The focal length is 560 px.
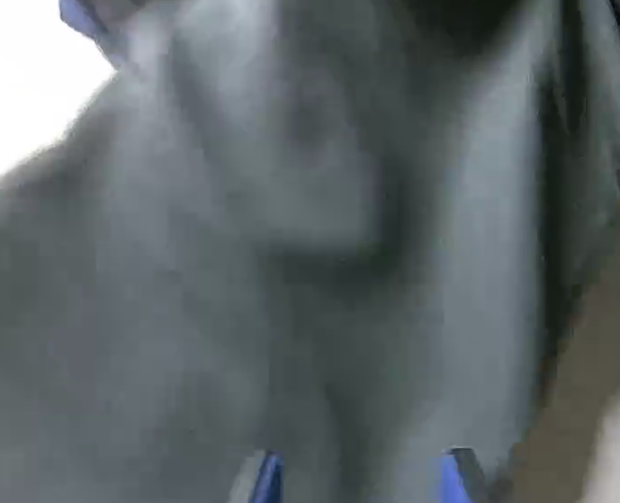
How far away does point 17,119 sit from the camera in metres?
0.27

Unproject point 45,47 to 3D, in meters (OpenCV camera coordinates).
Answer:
(-0.166, -0.130, 0.301)

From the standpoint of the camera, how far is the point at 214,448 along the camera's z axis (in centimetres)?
17.0

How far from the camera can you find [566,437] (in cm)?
21.4

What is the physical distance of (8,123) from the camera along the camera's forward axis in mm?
263

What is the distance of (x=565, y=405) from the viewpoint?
0.22 m

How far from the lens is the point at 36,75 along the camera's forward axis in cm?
28.6

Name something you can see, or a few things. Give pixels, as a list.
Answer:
- large dark grey garment [209, 267]

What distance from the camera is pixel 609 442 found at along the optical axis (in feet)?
0.70

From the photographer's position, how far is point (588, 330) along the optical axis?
24.7cm
